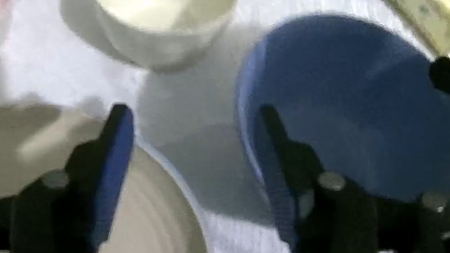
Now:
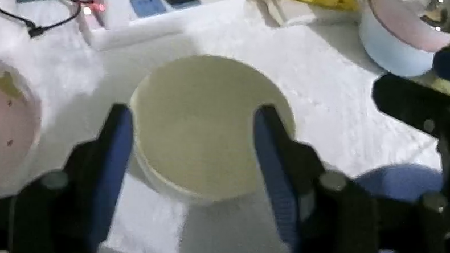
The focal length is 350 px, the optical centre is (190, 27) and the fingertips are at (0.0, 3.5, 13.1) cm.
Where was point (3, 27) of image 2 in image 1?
out of view
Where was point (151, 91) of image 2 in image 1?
out of view
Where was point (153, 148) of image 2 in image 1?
[117, 14]
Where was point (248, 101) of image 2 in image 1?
out of view
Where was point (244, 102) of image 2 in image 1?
out of view
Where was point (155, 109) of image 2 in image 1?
out of view
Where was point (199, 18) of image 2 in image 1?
out of view
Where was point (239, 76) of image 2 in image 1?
out of view
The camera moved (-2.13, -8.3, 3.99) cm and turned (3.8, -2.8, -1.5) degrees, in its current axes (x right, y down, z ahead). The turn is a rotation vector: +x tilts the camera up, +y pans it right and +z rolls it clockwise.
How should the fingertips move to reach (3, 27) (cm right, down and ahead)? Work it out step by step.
Match in image 1: out of view, so can't triangulate
Depth: about 31.2 cm
Right of the camera: about -18.5 cm
Down from the camera: about -0.1 cm
Offset = (right, down, depth) - fingertips = (-18.5, -0.1, 31.2) - (0.0, 3.5, 13.1) = (-18.5, -3.6, 18.1) cm
If I closed now, would that point be between the fingertips? no
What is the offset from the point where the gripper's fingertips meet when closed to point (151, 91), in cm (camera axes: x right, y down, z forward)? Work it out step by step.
Match in image 1: out of view, so can't triangulate
Depth: about 26.0 cm
Right of the camera = (x - centre x) * depth / focal length = (151 - 190) * 26.0 / 350 = -2.9 cm
Down from the camera = (y - centre y) * depth / focal length = (91 - 27) * 26.0 / 350 = 4.8 cm
Offset = (right, down, depth) - fingertips = (-2.9, 4.8, 26.0) - (0.0, 3.5, 13.1) = (-2.9, 1.3, 12.9) cm
If I closed now, would that point be between the fingertips? no
